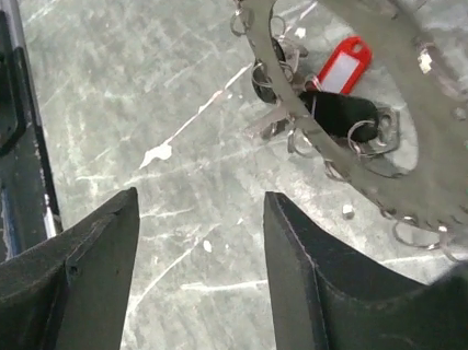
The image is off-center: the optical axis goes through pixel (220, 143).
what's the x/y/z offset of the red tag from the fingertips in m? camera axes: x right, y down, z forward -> [0.076, -0.064, 0.103]
